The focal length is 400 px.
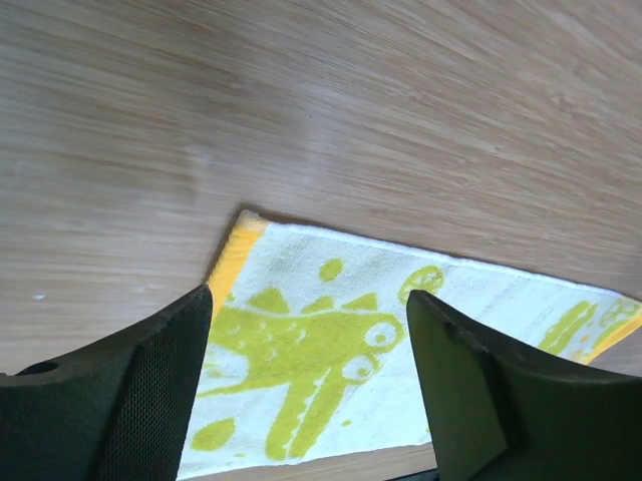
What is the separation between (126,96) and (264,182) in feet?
0.208

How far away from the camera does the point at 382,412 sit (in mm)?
371

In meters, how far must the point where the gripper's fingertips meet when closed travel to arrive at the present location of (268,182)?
0.057

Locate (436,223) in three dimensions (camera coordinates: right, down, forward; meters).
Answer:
(0.068, -0.011, 0.234)

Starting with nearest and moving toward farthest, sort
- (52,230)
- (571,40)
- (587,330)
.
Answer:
(52,230) → (571,40) → (587,330)

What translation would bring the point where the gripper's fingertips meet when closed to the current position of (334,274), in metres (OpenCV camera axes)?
(0.011, 0.000, 0.080)

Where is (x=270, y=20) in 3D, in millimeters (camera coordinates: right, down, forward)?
(-18, -79, 138)

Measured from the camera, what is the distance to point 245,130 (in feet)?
0.523

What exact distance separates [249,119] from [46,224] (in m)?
0.090

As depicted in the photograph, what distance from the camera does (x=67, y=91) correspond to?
13.0 centimetres

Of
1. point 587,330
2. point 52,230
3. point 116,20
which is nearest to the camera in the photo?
point 116,20

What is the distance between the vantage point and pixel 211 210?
176 mm

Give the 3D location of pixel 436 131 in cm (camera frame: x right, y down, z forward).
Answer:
(5.6, -5.5, 19.3)

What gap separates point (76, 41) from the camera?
123 mm

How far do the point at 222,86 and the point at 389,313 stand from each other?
18.7 centimetres

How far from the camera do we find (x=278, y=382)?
0.915ft

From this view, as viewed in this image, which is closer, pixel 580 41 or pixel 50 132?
pixel 50 132

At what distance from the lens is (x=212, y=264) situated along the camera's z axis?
0.638 ft

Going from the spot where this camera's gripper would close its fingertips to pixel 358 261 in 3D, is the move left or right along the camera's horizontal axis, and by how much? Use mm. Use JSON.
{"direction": "right", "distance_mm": 25}

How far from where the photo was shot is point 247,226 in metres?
0.187

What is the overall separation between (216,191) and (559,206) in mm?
229

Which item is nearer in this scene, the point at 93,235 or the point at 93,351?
the point at 93,351

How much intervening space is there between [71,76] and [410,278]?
8.11 inches

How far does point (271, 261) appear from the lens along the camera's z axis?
205 mm

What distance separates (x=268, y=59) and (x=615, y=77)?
0.193 meters

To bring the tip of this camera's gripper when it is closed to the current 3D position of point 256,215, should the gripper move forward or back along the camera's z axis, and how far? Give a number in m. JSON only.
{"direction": "forward", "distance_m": 0.037}

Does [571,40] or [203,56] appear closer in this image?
[203,56]
